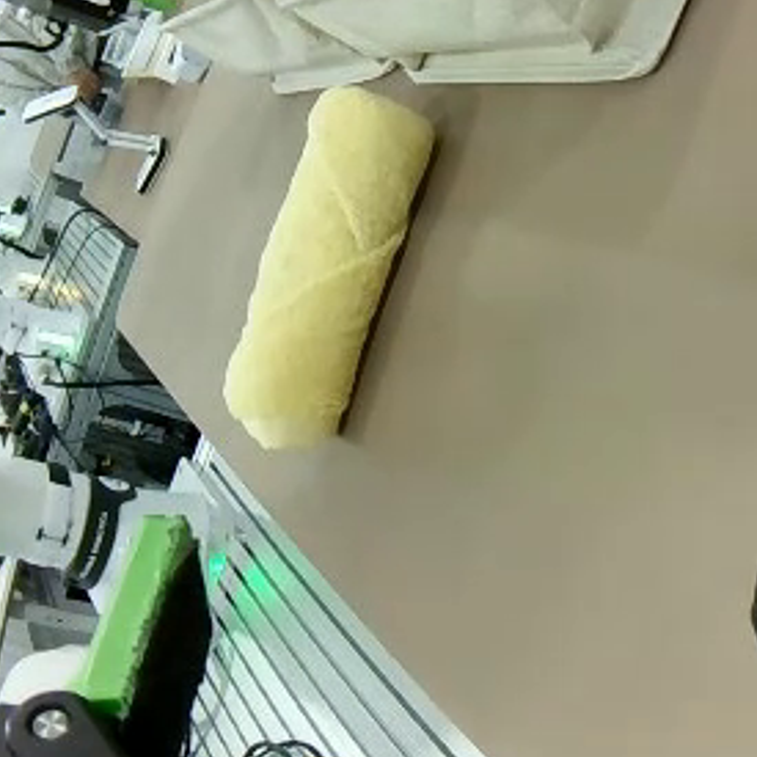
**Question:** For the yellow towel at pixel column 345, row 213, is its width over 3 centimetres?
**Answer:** yes

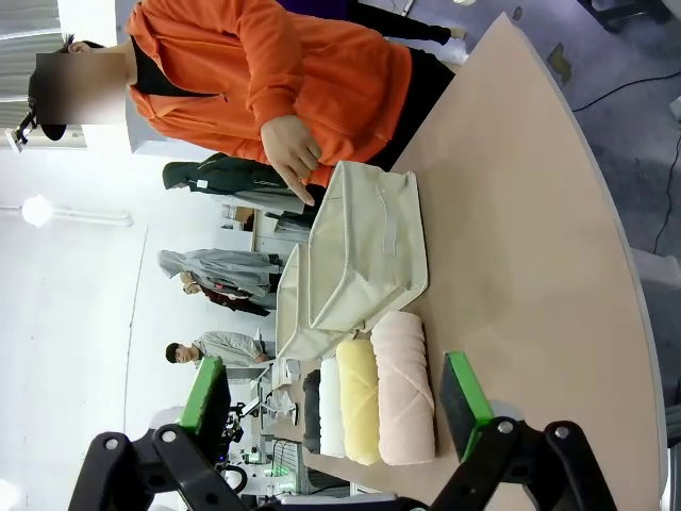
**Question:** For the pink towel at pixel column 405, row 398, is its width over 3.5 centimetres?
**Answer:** yes

